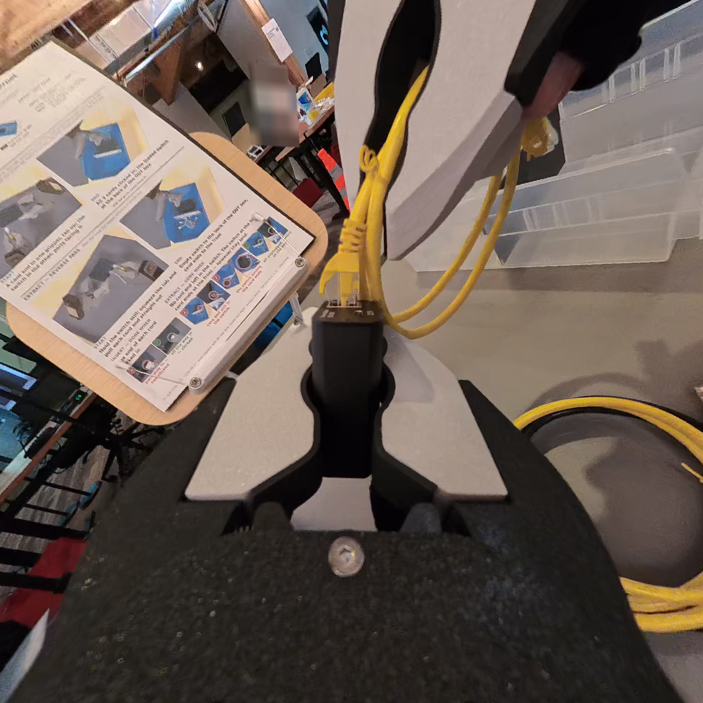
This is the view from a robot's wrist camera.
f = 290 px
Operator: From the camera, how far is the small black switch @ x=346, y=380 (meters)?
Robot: 0.086 meters
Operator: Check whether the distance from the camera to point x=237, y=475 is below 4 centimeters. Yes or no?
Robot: no
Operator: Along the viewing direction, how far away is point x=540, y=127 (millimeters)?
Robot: 107 millimeters
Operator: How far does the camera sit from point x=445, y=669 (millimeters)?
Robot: 38 millimeters
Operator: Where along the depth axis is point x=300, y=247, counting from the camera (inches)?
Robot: 15.3 inches
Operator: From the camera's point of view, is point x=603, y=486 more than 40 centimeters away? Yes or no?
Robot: no
